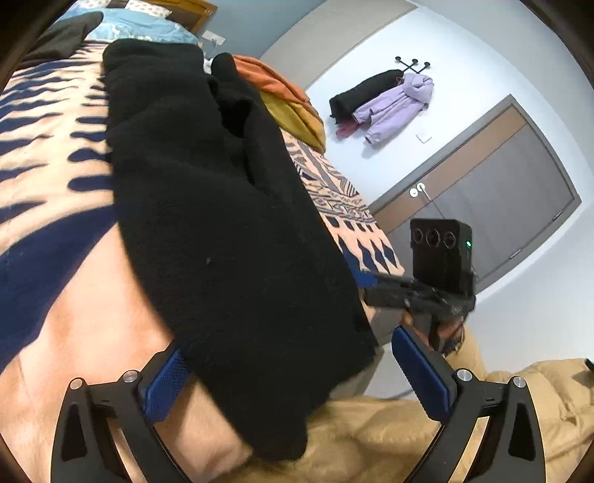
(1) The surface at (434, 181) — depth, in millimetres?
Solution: 1308 millimetres
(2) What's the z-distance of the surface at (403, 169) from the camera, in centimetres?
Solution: 140 centimetres
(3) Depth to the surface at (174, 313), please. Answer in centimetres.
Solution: 10 centimetres
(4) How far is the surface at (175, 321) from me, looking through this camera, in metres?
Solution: 0.10 metres
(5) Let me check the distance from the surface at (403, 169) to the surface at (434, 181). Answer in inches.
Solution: 9 inches
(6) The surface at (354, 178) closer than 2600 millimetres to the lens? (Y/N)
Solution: Y
